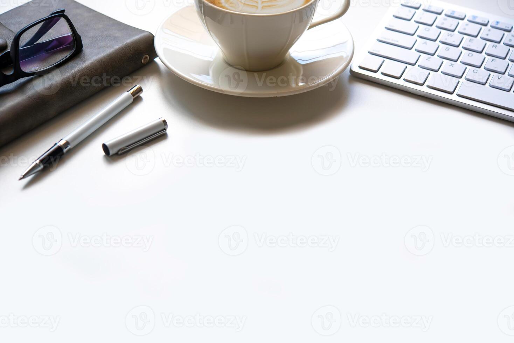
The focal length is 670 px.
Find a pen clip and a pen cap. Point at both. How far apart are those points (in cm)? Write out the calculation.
Pen clip: at (140, 142), depth ≈ 48.2 cm
Pen cap: at (136, 138), depth ≈ 47.8 cm
Offset across the image ≈ 0.4 cm
Depth offset = 48.2 - 47.8 = 0.4 cm
Distance = √(offset across the image² + depth offset²) = √(0.4² + 0.4²) = 0.6 cm
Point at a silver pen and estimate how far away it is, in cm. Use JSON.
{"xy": [82, 132], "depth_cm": 47.6}
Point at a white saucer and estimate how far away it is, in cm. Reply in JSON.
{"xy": [231, 80], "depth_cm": 50.3}
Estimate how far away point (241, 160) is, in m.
0.474
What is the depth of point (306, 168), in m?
0.469
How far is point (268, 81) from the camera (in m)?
0.505
